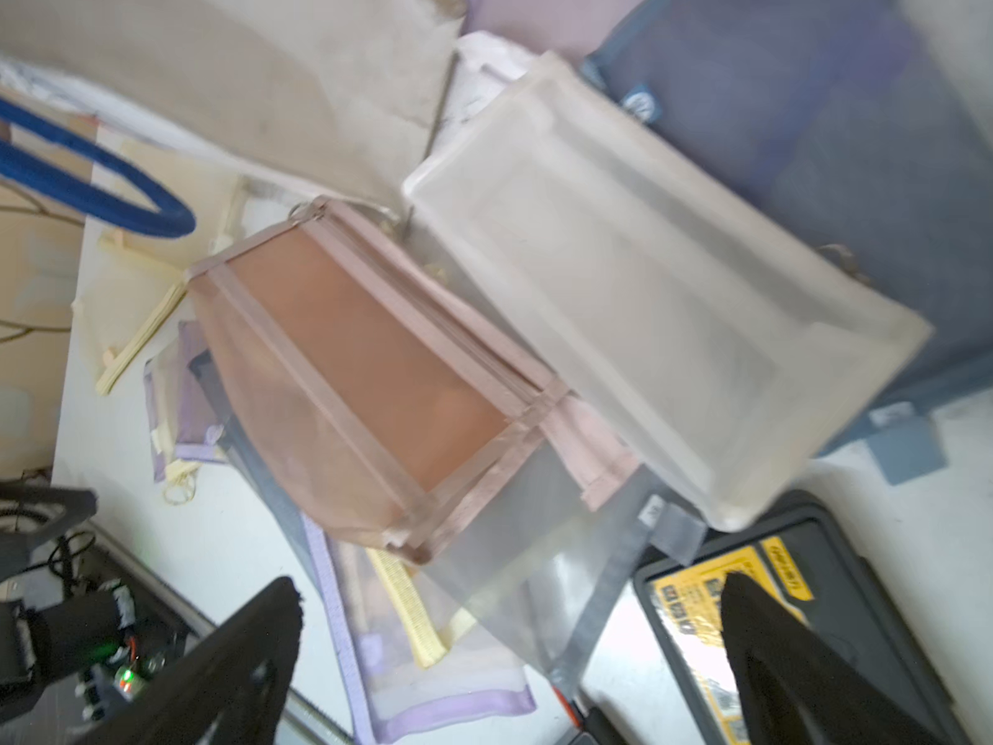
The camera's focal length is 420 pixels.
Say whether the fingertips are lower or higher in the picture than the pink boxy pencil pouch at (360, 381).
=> The fingertips are lower in the picture.
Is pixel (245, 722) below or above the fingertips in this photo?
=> Pixel (245, 722) appears below the fingertips in the photo.
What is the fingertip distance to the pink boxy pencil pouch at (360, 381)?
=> 6.0 in in a straight line.
